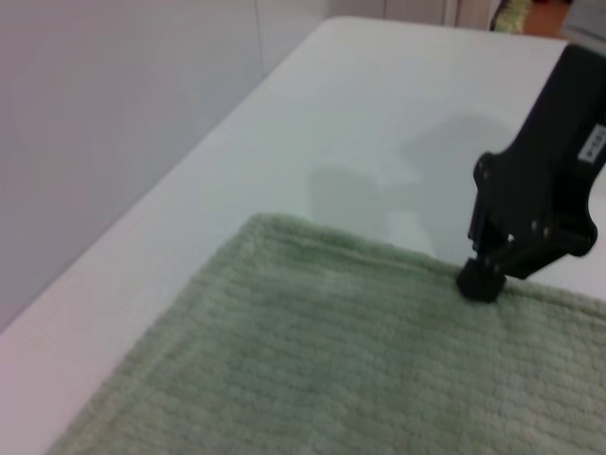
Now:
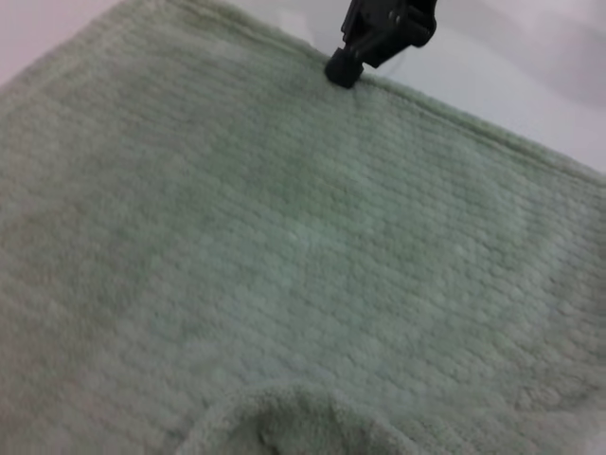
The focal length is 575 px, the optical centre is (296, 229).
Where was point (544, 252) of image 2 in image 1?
out of view
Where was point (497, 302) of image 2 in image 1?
out of view
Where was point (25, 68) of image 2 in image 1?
[126, 354]
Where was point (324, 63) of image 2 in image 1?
[451, 275]
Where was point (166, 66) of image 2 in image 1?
[274, 319]
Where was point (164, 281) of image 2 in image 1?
out of view
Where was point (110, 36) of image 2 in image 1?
[211, 293]
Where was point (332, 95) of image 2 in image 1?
[473, 317]
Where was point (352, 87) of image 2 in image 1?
[494, 301]
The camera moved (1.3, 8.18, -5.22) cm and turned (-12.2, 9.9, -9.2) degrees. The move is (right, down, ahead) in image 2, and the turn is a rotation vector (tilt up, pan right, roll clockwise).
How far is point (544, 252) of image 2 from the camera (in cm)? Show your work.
Match in image 1: out of view, so can't triangulate
Depth by eye ≈ 34.7 cm
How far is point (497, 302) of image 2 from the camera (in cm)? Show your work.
Match in image 1: out of view, so can't triangulate
Depth by eye ≈ 32.2 cm
